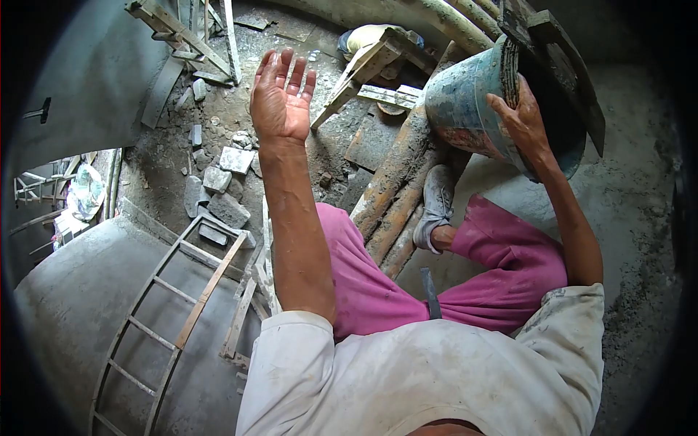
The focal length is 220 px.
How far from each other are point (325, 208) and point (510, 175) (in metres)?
0.949

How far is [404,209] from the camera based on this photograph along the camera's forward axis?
0.665 meters

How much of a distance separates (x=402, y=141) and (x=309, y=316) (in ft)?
1.722

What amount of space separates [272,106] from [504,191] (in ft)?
3.260

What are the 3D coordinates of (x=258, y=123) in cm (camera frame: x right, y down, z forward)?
(-10.0, -10.9, 21.5)

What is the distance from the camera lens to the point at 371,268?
0.378 m

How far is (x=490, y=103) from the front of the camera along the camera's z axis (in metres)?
0.261

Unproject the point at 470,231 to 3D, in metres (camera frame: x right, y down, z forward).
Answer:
(0.276, 0.021, 0.454)

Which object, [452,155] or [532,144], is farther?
[452,155]

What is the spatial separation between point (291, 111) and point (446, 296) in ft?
1.473

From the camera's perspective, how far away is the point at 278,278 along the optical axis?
0.943ft

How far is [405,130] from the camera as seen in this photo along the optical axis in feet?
1.954

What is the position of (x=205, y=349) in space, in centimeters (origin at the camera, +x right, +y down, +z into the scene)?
(-118.2, 105.2, 134.1)

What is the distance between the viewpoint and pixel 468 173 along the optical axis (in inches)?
43.43

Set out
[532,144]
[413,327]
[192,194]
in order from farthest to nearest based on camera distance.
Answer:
[192,194]
[413,327]
[532,144]

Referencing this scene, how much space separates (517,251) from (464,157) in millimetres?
453

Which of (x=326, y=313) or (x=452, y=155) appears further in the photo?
(x=452, y=155)

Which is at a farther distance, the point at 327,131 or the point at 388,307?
the point at 327,131

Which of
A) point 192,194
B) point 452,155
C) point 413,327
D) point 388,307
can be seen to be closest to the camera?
point 413,327

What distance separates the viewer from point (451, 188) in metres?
0.618

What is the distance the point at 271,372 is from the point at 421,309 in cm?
29.1

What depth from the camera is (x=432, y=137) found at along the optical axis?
600mm

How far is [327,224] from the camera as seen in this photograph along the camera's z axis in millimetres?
328
